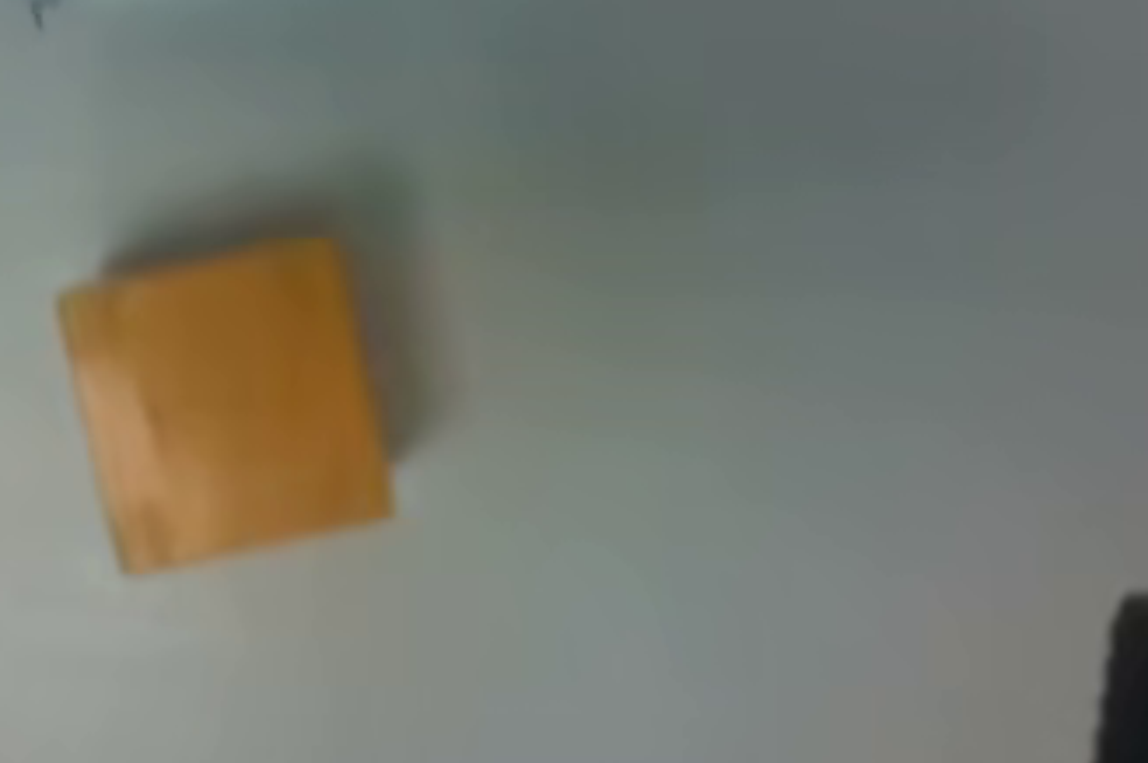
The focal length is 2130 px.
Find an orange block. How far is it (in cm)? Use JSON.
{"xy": [222, 365], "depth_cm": 30.3}
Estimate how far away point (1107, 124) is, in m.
0.339
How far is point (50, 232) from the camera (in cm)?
34.8
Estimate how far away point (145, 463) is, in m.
0.304
